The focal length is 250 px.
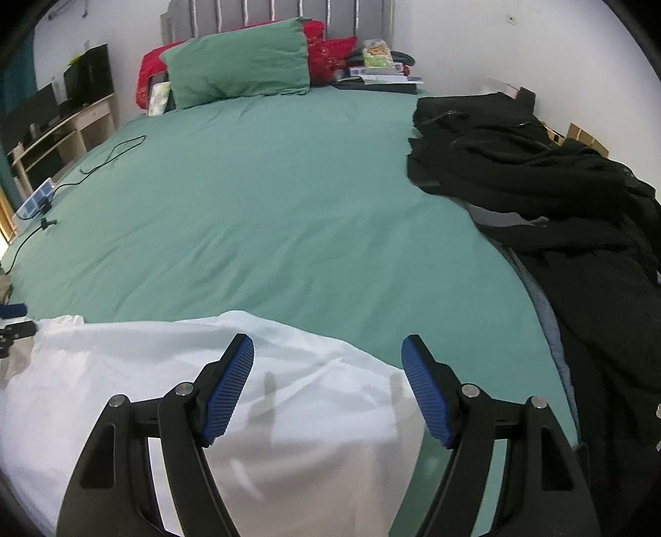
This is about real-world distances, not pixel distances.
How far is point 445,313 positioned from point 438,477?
0.128m

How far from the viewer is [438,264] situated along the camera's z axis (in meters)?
0.223

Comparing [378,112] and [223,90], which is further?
[223,90]

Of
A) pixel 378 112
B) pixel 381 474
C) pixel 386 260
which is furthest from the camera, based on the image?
pixel 378 112

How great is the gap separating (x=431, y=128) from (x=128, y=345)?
1.501 feet

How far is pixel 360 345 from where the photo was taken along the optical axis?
0.573ft

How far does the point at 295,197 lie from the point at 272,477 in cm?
27.7

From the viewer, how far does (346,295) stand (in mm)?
202

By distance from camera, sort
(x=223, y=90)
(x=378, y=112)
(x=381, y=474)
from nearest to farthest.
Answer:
(x=381, y=474) < (x=378, y=112) < (x=223, y=90)

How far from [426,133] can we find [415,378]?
0.364 metres

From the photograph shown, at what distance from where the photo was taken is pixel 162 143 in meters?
0.500

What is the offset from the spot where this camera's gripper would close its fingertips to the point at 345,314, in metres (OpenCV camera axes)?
(0.013, -0.006, 0.062)

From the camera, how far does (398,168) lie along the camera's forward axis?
34.5 centimetres

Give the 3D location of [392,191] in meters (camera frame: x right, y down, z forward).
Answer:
(0.083, -0.105, 0.302)

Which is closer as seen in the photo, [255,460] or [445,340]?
[255,460]

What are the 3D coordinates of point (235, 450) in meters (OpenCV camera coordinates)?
(-0.057, 0.111, 0.125)

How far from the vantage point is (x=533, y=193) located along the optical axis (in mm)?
194

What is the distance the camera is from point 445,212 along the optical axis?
0.277m

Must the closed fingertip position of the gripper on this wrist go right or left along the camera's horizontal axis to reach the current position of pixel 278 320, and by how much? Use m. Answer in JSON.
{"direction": "left", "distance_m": 0.037}

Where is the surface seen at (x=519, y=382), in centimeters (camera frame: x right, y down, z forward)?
(15.2, 8.5, 14.5)

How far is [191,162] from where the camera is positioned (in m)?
0.386

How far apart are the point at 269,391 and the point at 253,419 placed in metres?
0.022

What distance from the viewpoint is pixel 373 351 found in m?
0.171

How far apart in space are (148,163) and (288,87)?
2.008ft

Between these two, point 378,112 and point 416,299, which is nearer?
point 416,299

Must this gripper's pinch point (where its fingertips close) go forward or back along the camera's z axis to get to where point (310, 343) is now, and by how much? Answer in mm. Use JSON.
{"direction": "forward", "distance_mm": 42}

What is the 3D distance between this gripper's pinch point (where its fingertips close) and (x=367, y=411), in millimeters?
57
